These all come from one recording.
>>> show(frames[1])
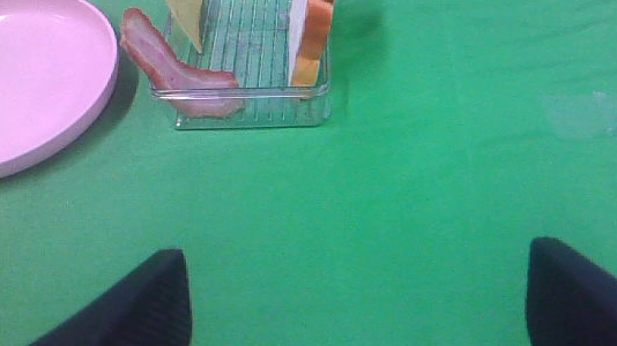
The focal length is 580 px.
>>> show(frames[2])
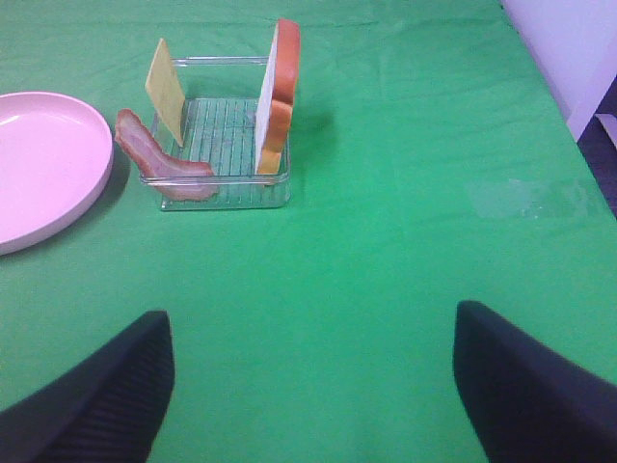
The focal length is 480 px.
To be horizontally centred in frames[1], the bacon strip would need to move right.
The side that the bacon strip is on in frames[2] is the left.
